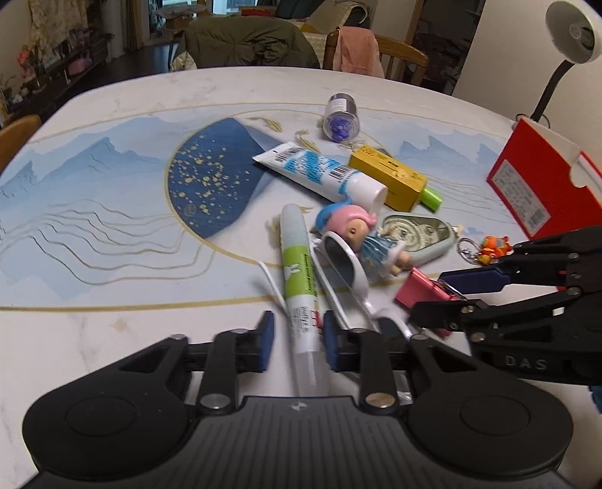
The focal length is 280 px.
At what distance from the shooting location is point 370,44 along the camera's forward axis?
0.87 meters

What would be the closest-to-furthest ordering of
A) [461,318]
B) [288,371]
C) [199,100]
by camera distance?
[461,318]
[288,371]
[199,100]

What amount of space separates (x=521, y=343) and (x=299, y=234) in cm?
15.1

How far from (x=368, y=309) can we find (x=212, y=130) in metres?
0.26

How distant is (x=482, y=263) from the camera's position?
0.23 metres

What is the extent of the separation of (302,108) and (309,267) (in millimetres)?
276

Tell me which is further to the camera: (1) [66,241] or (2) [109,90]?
(2) [109,90]

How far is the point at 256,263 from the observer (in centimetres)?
20.1

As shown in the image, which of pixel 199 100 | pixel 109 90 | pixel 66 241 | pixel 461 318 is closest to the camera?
pixel 461 318

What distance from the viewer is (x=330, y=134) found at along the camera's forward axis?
0.31 metres

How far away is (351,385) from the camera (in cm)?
15.4

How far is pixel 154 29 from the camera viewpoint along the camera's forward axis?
10.228 feet

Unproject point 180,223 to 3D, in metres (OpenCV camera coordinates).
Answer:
(-0.095, -0.022, 0.214)

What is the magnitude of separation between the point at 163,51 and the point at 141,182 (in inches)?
163.04

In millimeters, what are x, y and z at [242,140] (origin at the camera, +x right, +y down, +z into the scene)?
(-62, -123, 293)

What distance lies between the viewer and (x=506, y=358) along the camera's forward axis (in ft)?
0.31

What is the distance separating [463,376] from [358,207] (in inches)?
6.13

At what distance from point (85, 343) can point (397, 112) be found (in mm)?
496

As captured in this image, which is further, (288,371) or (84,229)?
(84,229)

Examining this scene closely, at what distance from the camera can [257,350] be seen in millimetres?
97

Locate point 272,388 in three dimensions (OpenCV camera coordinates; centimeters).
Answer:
(-1.5, 8.0, 15.0)

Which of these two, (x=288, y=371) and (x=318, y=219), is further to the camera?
(x=318, y=219)

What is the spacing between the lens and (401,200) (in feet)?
0.79
